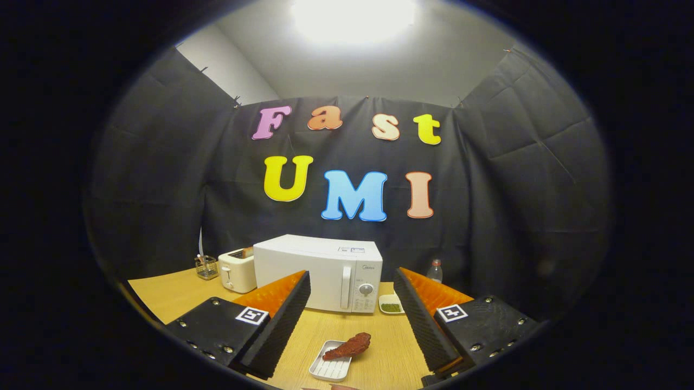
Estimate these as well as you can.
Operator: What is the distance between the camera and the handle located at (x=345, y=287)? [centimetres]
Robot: About 45.3 centimeters from the camera.
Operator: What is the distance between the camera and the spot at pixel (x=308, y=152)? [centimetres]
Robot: About 102.2 centimeters from the camera.
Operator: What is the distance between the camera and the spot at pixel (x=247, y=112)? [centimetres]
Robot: About 108.3 centimeters from the camera.
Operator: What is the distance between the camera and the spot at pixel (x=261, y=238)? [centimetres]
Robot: About 93.0 centimeters from the camera.
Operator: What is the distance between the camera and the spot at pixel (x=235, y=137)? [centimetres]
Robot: About 103.7 centimeters from the camera.
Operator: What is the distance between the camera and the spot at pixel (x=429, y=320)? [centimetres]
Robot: About 6.7 centimeters from the camera.
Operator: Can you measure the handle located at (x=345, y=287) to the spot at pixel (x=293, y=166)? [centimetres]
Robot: Somewhere around 83.2 centimeters.
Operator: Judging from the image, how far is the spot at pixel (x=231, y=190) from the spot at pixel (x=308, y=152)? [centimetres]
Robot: I get 58.5 centimeters.
